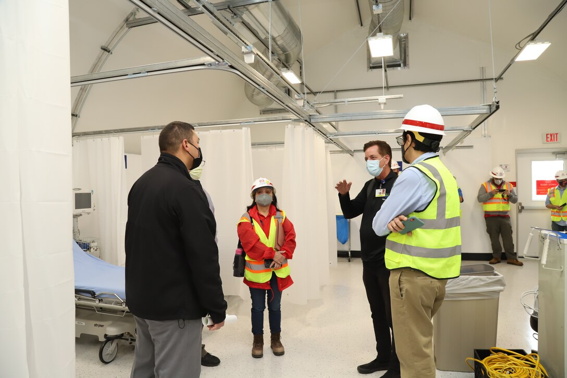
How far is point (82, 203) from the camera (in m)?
4.39
